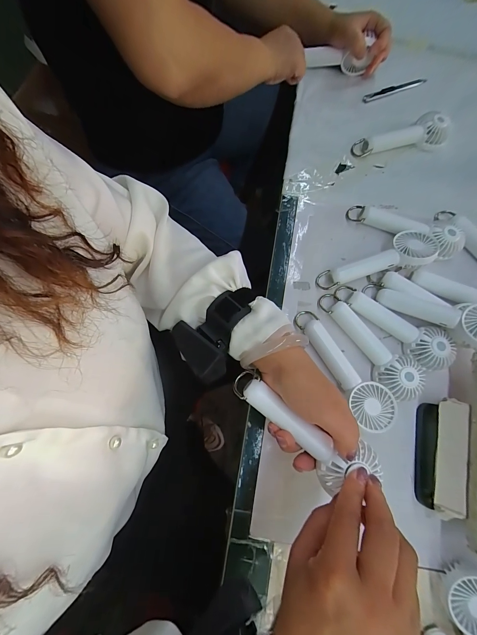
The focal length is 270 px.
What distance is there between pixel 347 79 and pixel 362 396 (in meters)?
0.56

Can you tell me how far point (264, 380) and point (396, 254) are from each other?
0.26m

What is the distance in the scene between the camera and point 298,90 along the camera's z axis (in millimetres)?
465

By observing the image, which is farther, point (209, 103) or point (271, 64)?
point (271, 64)

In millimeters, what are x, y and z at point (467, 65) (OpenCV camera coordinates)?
(444, -488, 525)

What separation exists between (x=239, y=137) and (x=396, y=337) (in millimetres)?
638

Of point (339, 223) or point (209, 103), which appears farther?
point (339, 223)

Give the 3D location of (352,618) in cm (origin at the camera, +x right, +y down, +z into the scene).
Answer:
(6.7, 17.6, 15.9)

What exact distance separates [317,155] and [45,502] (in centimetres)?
51.8

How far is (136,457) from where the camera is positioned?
23.5cm

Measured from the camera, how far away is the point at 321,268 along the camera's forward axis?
38.5 cm

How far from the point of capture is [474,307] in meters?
0.33

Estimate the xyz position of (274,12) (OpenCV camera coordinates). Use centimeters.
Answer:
(6.5, -55.1, 48.9)

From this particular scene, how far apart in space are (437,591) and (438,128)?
0.64 metres

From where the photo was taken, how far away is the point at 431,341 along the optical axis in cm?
34.2

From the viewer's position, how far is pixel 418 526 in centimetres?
31.2

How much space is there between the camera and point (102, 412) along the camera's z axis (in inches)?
7.99

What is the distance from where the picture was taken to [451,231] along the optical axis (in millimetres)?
382

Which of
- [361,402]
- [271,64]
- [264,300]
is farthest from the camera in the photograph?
[271,64]

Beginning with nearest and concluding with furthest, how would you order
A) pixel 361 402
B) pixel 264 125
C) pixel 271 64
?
1. pixel 361 402
2. pixel 271 64
3. pixel 264 125

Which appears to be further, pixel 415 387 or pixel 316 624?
pixel 415 387

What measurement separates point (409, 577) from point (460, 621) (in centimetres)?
20.4

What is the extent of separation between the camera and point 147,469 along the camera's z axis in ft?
1.01
